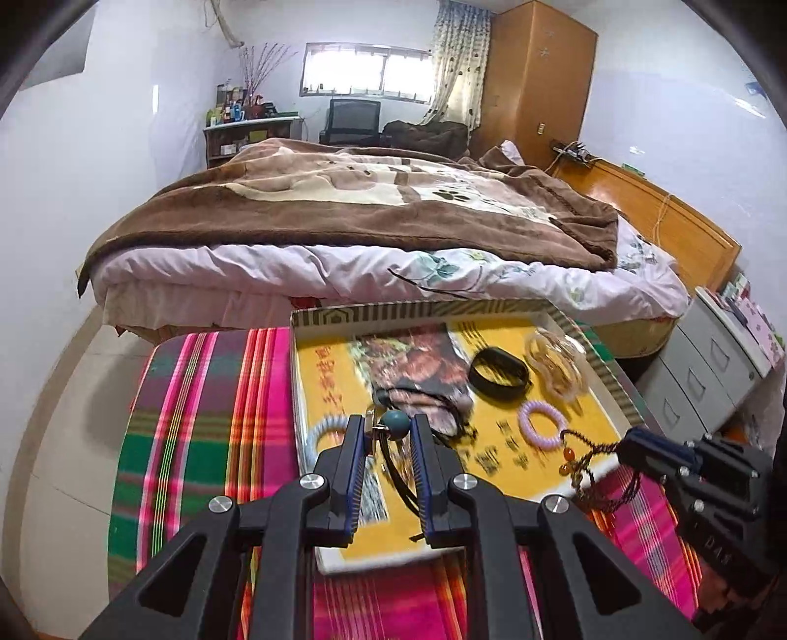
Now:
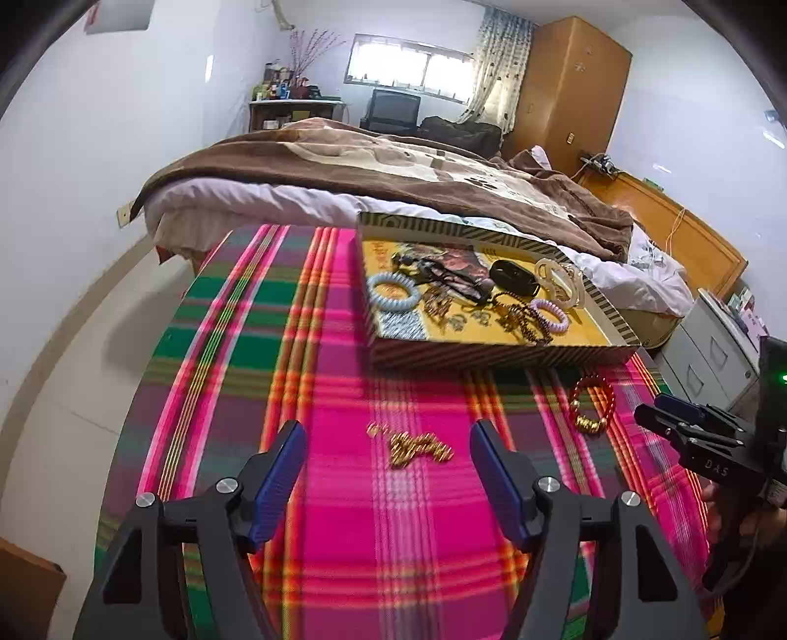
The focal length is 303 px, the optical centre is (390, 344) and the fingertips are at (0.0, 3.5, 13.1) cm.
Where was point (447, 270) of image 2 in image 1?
[413, 386]
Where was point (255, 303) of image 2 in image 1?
[186, 481]
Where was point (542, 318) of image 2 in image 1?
[535, 436]
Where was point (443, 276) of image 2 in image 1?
[407, 401]
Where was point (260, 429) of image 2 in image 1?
out of view
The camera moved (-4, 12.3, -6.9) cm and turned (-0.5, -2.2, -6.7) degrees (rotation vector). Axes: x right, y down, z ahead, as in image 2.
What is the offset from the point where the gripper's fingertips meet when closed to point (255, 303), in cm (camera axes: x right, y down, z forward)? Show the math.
Same point in image 1: (186, 481)
Lens distortion: too large to triangulate
Depth by eye ≈ 25.2 cm
Right of the camera ≈ -12.2 cm
Down from the camera ≈ -3.7 cm
From the fingertips = (right, down, depth) − fingertips = (-12.2, -3.7, 25.2) − (0.0, 3.5, 13.1) = (-12.2, -7.2, 12.1) cm
Between the fingers? no
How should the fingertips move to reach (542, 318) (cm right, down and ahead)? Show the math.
Same point in image 1: (535, 436)
Lens distortion: too large to triangulate
Depth by eye ≈ 30.0 cm
Right of the camera ≈ 16.6 cm
Down from the camera ≈ -2.8 cm
From the fingertips = (right, down, depth) − fingertips = (16.6, -2.8, 30.0) − (0.0, 3.5, 13.1) = (16.6, -6.3, 16.9) cm
Between the fingers? no
